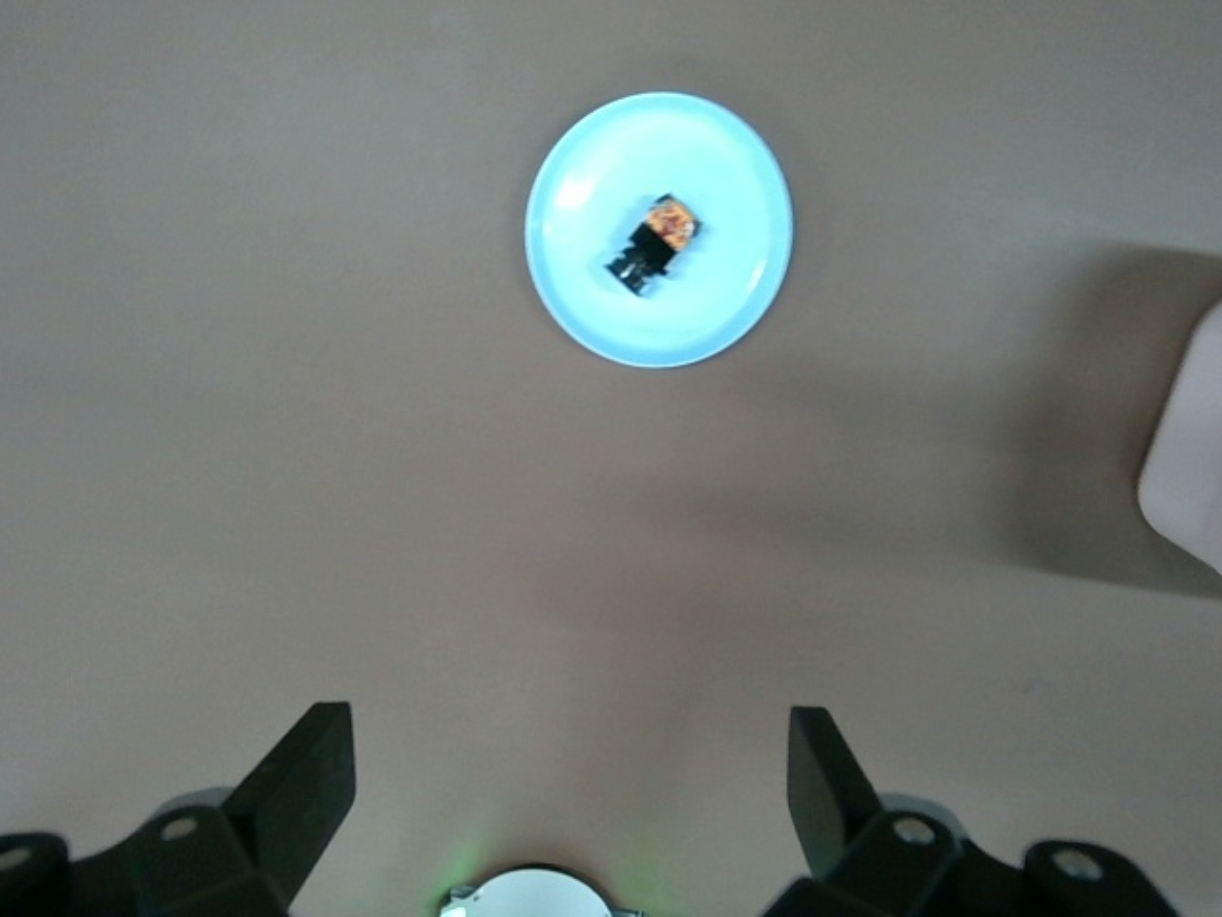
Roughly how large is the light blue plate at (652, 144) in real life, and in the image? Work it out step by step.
True size ≈ 18.6 cm
Edges: (658, 94), (658, 365)
Apparent size = 365 - 94 = 271 px
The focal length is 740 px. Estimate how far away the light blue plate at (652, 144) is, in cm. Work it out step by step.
Depth = focal length · true size / apparent size = 740 · 18.6 / 271 = 50.8 cm
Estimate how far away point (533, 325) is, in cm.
55.9
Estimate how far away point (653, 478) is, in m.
0.588
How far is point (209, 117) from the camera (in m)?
0.525
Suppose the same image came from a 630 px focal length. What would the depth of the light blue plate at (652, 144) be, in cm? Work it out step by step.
Depth = focal length · true size / apparent size = 630 · 18.6 / 271 = 43.2 cm
